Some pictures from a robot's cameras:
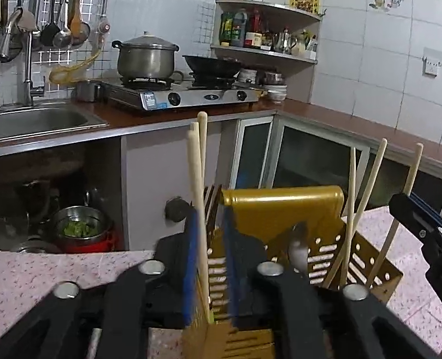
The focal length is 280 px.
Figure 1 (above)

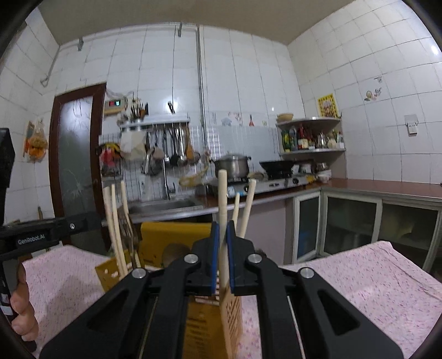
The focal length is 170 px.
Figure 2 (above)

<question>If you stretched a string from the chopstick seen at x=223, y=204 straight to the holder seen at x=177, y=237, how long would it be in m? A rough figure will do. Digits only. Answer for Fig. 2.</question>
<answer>0.08</answer>
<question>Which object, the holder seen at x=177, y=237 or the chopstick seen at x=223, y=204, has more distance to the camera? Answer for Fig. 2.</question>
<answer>holder</answer>
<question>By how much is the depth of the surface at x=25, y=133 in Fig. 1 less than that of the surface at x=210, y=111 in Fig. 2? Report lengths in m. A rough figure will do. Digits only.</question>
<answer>0.72</answer>
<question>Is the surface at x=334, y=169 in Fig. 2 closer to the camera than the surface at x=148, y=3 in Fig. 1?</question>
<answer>no</answer>
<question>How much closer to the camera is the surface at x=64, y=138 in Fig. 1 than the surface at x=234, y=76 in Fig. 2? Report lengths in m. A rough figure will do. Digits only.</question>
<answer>0.87</answer>
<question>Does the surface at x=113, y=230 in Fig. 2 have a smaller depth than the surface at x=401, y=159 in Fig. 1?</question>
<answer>yes</answer>
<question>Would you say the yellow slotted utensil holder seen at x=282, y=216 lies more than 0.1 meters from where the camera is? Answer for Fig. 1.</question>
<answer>yes</answer>
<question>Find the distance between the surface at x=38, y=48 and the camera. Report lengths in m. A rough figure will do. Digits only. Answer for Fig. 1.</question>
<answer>0.87</answer>
